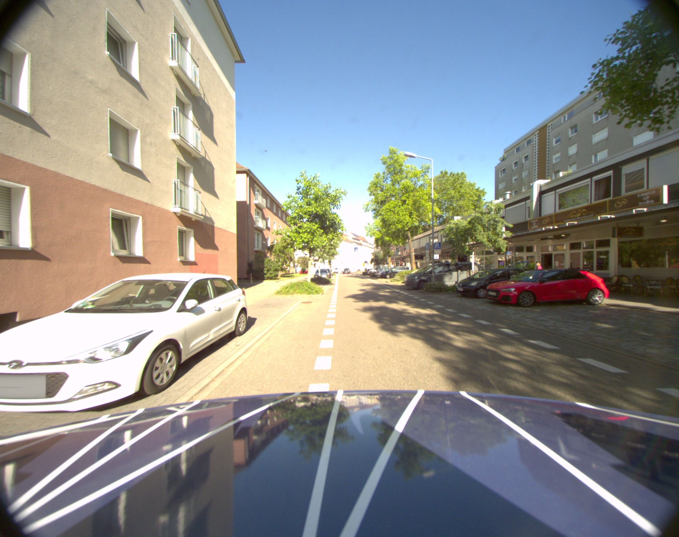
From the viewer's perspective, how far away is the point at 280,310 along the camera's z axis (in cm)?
984

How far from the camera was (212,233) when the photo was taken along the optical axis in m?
12.3

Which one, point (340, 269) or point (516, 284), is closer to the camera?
point (516, 284)

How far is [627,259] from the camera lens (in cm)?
1226

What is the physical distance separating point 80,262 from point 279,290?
11.5 meters

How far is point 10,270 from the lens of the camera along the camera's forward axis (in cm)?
476

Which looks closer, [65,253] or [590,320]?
[65,253]

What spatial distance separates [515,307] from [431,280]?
7.09m

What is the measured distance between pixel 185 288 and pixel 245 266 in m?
23.1

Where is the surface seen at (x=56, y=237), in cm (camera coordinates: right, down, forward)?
(-660, -78, 554)

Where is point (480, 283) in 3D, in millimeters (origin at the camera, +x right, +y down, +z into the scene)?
(6857, 591, 11671)

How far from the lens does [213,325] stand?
4.35m

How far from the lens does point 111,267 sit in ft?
22.4

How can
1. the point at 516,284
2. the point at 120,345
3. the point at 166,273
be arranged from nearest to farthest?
the point at 120,345, the point at 166,273, the point at 516,284

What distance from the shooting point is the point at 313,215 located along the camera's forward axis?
17.5 metres

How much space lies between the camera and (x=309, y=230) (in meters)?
14.6

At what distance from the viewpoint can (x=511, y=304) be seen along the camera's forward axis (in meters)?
9.15

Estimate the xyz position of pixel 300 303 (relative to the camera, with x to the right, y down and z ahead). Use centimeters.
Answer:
(-196, 159, 1167)

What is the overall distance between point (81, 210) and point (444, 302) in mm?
13382

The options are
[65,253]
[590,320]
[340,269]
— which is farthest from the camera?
[340,269]

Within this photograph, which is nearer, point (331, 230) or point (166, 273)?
point (166, 273)

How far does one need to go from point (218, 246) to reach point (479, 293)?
44.8 feet

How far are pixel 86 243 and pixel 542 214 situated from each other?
2398cm
